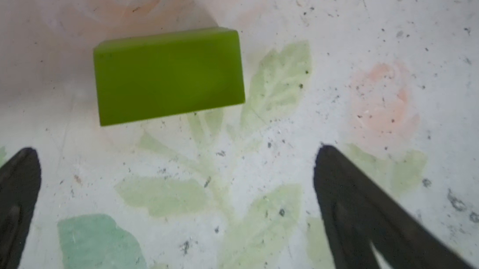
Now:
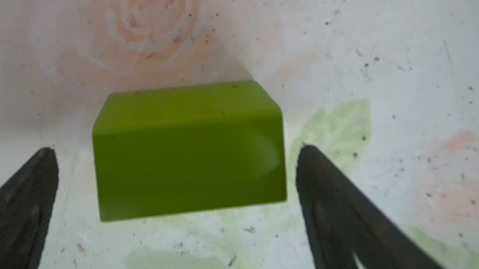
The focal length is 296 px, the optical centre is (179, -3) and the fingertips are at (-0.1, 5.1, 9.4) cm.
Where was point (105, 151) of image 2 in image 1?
[104, 67]
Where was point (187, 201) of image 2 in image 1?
[169, 106]
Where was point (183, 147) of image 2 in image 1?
[165, 62]
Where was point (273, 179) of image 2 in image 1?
[235, 86]
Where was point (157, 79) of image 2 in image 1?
[141, 29]
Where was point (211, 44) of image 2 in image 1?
out of view
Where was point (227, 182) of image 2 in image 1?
[199, 90]
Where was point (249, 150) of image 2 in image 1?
[215, 63]
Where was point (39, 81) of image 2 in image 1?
[42, 33]
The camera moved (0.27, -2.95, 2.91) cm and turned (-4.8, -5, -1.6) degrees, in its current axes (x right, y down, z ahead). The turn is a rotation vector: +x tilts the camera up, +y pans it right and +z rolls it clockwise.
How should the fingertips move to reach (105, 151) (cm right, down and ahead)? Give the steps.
Match in image 1: (104, 67)
Lens distortion: small
Corrected for the turn = (104, 67) rotated by (4.8, 5, 1.6) degrees = (130, 39)
Disparity in y = 39 - 151 = -112 px
Pixels from centre = 39 - (-3) = 42 px
Depth = (focal length · move down - pixels from centre · move ahead) / disparity = (296 · (-2.95) - 42 · 2.91) / (-112) = (-873.2 - 122.22) / (-112) = -995.42 / (-112) = 8.9 cm
Right of the camera ≈ -2.2 cm
Down from the camera ≈ 4.3 cm
Offset = (right, down, depth) - fingertips = (-2.2, 4.3, 8.9) - (-0.1, 5.1, 9.4) = (-2.1, -0.8, -0.5) cm
Between the fingers? maybe
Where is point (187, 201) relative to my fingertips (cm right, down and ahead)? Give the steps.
Match in image 1: (169, 106)
Lens distortion: small
Corrected for the turn = (169, 106) rotated by (4.8, 5, 1.6) degrees = (192, 79)
Disparity in y = 79 - 201 = -122 px
Pixels from centre = 79 - (-3) = 82 px
Depth = (focal length · move down - pixels from centre · move ahead) / disparity = (296 · (-2.95) - 82 · 2.91) / (-122) = (-873.2 - 238.62) / (-122) = -1111.82 / (-122) = 9.1 cm
Right of the camera ≈ 0.3 cm
Down from the camera ≈ 5.9 cm
Offset = (right, down, depth) - fingertips = (0.3, 5.9, 9.1) - (-0.1, 5.1, 9.4) = (0.4, 0.8, -0.3) cm
Between the fingers? yes
